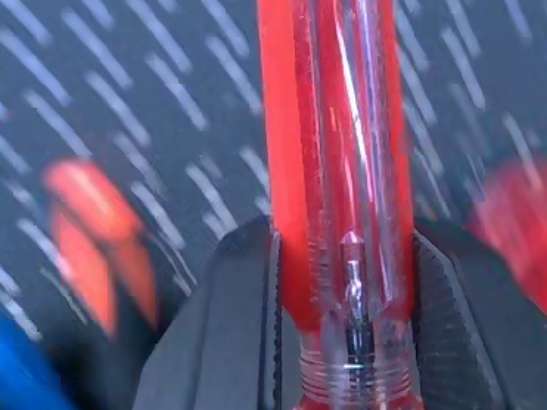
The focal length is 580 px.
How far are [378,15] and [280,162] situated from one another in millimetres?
28

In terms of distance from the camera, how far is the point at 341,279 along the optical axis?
0.09 meters

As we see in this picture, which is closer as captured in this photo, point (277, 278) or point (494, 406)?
point (494, 406)

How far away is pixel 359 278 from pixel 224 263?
2.1 centimetres

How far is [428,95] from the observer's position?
0.22 metres

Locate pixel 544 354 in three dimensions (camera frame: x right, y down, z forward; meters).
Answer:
(0.030, 0.016, 0.063)

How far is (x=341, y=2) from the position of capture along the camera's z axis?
0.09 m

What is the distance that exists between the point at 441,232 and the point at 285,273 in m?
0.03

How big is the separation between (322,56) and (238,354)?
0.154 ft

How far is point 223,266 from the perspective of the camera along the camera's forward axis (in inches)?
3.24

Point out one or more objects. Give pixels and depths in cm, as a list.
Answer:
- red-handled screwdriver [335,193]: 8.9 cm

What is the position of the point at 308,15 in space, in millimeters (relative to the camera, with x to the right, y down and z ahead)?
(5, -29, 89)

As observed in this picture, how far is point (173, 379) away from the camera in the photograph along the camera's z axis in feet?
0.21

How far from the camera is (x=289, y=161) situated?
0.305 feet

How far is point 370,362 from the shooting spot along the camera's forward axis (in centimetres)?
9.0

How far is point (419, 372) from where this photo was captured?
0.09m
